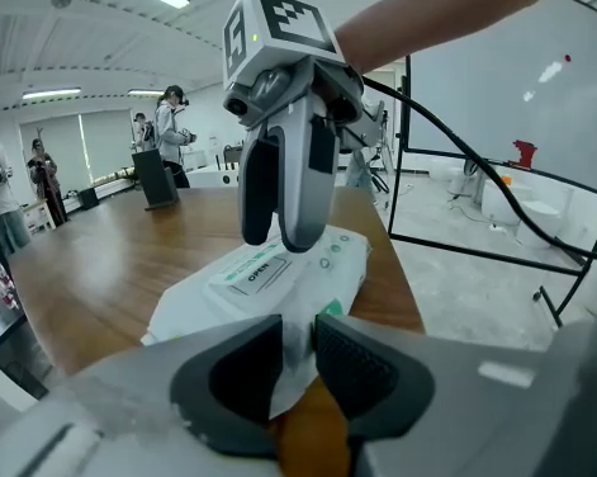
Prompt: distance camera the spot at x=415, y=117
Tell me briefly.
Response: Approximately 64.7 cm.

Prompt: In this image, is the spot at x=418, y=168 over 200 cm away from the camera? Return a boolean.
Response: true

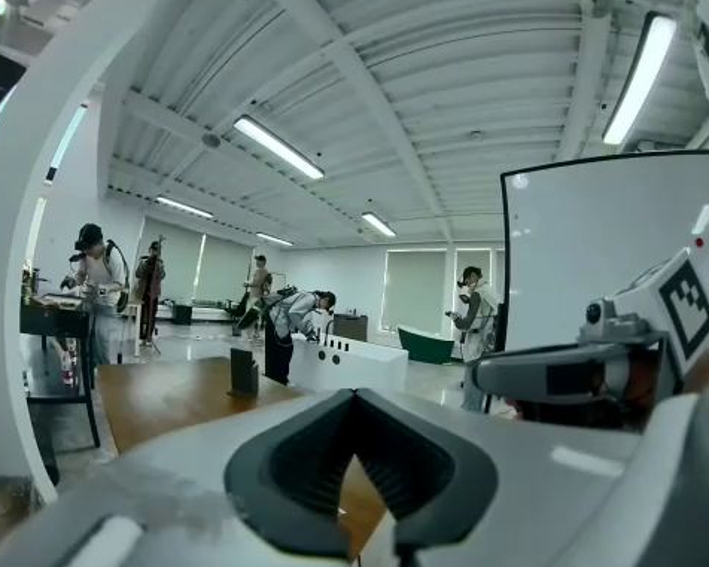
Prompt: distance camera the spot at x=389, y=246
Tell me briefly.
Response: Approximately 466.2 cm.

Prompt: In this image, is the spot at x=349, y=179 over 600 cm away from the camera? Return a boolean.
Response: false

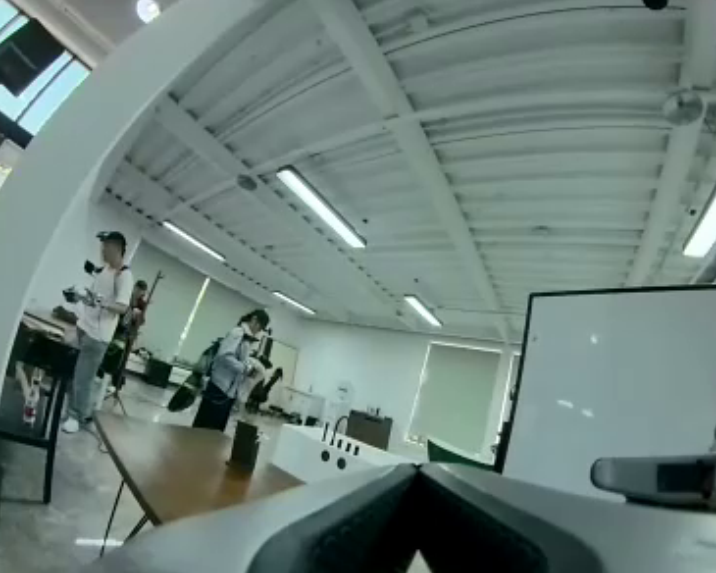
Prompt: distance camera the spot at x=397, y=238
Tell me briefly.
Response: Approximately 333.7 cm.

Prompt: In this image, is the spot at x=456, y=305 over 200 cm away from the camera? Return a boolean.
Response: true

